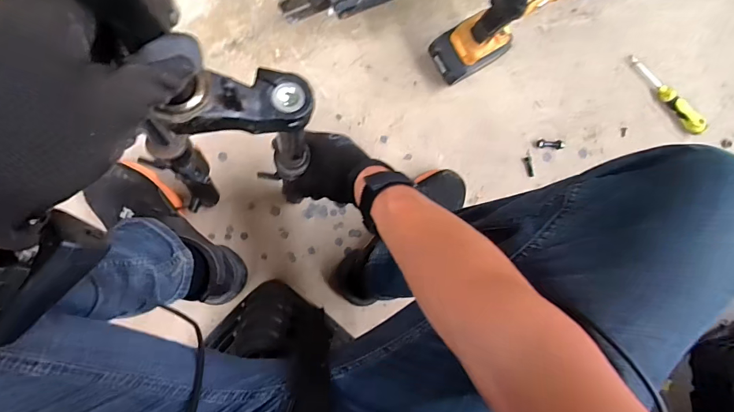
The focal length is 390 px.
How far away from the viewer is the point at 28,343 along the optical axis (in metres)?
0.270

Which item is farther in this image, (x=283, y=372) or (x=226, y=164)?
(x=226, y=164)

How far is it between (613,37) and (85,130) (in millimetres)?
899

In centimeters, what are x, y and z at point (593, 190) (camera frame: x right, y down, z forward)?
(18.3, -1.2, 31.7)

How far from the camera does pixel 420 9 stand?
0.697 meters

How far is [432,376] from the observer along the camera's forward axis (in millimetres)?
319

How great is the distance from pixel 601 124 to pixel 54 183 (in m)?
0.841

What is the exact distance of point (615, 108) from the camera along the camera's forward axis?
2.510 feet

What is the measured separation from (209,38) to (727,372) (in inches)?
40.48

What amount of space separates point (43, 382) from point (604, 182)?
43.7cm

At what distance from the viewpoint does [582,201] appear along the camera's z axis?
12.50 inches

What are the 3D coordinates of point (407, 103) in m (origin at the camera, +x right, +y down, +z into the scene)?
(0.072, -0.183, 0.695)

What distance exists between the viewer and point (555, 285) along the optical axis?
303 millimetres

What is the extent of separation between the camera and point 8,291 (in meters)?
0.185

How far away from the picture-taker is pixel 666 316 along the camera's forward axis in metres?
0.273

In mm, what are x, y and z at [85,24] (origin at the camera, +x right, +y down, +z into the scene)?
(-129, -83, 180)

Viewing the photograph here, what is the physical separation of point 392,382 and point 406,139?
1.488 ft

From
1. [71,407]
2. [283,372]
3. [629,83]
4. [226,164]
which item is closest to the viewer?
[71,407]

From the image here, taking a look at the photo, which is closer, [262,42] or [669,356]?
[669,356]

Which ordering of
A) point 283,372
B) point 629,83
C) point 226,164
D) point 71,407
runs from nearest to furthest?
1. point 71,407
2. point 283,372
3. point 226,164
4. point 629,83

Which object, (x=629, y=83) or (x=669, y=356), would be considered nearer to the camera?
(x=669, y=356)

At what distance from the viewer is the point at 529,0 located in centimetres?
45.7

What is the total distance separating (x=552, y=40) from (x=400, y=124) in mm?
346
